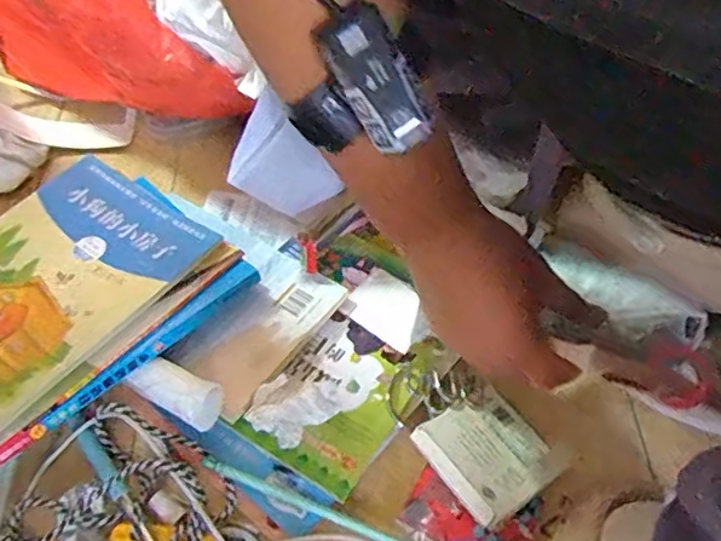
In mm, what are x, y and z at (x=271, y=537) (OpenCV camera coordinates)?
(-62, 186, 479)

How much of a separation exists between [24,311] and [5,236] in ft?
0.271

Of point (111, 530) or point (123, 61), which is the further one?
point (123, 61)

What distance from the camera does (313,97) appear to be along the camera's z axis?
1.214 feet

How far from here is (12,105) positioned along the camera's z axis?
0.716 m

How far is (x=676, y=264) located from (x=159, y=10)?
1.529ft

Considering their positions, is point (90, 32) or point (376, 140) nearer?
point (376, 140)

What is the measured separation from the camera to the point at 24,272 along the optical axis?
0.536 m

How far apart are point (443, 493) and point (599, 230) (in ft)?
0.814

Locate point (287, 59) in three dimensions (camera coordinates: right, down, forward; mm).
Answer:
(-39, -112, 363)

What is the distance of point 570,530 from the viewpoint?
1.640 ft

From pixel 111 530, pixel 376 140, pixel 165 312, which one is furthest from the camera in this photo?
pixel 165 312

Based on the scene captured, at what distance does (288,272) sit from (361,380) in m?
0.114

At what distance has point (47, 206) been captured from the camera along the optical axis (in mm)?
579

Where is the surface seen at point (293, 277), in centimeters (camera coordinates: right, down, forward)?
(-5.6, 0.6, 57.4)

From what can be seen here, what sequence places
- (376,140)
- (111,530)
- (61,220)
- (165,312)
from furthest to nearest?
(61,220), (165,312), (111,530), (376,140)

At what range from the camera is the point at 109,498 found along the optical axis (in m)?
0.459

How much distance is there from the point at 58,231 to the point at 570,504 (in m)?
0.454

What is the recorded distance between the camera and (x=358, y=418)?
0.516 m

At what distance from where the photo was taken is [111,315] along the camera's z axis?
0.508m

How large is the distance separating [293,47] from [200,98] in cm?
29.7

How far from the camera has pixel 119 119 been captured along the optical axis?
721 mm

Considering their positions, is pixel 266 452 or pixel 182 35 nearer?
pixel 266 452
